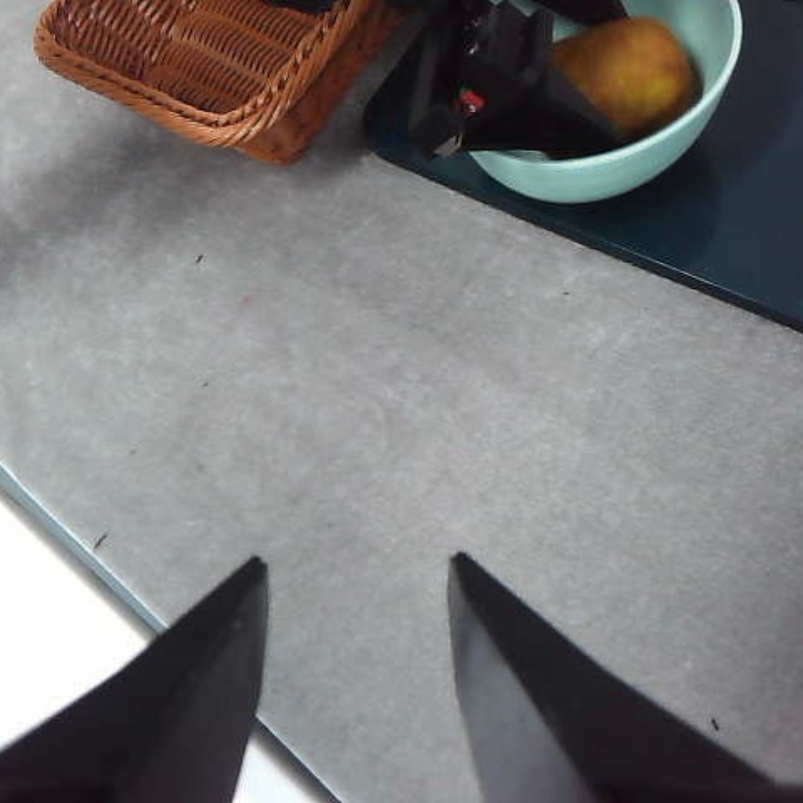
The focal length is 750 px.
1. How far forward is the basket @ [209, 57], measured from the fingertips along where the gripper points? Answer in centimeters.
About 40.1cm.
2. Find how much the fruit @ [624, 71] is above or below the end effector axis, per the wrist camera. Answer in centimeters.
8.5cm up.
3. Sideways move to line up with the basket @ [209, 57], please. Answer in centimeters.
8.8cm left.
4. To get my fingers lined up with the fruit @ [624, 71], which way and how far do I move sideways? Answer in centimeters.
11.0cm right.
5. How much more must the gripper move forward for its fingers to be level with the fruit @ [624, 71]? Answer in centimeters.
About 23.4cm.
